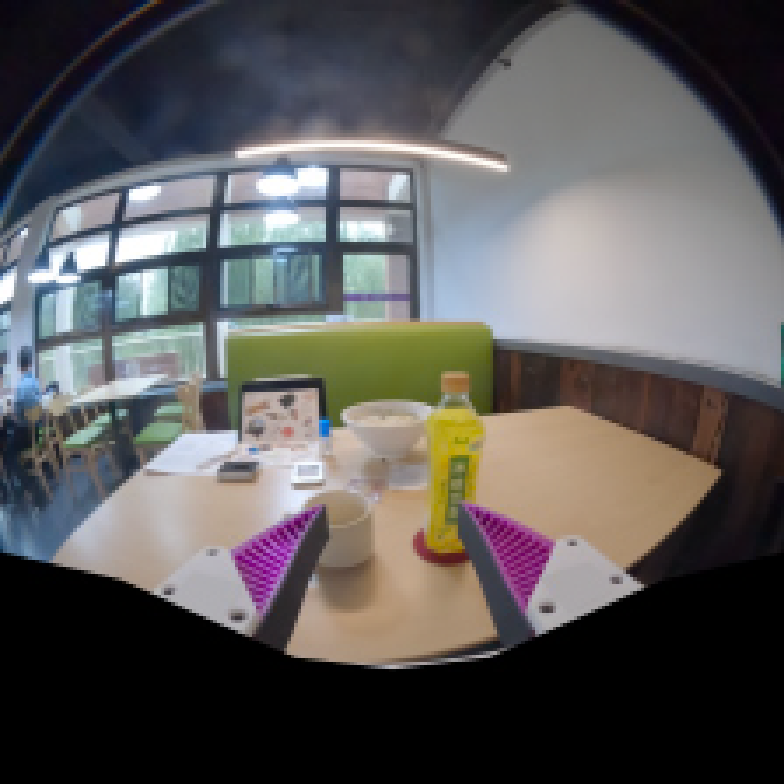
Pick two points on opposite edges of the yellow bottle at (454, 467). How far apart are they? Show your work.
True size ≈ 5.1 cm
Endpoints: (430, 465), (479, 470)
Size in the image = √((479 − 430)² + (470 − 465)²) = 49 px
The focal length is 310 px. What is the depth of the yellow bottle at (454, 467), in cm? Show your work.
Distance from the camera = focal length × true size ÷ size in the image = 310 × 5.1 ÷ 49 = 32.3 cm
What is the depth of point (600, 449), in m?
0.64
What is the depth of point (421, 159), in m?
2.73
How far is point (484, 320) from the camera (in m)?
1.99
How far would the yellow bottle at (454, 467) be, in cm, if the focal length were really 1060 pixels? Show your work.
Distance from the camera = focal length × true size ÷ size in the image = 1060 × 5.1 ÷ 49 = 110.3 cm
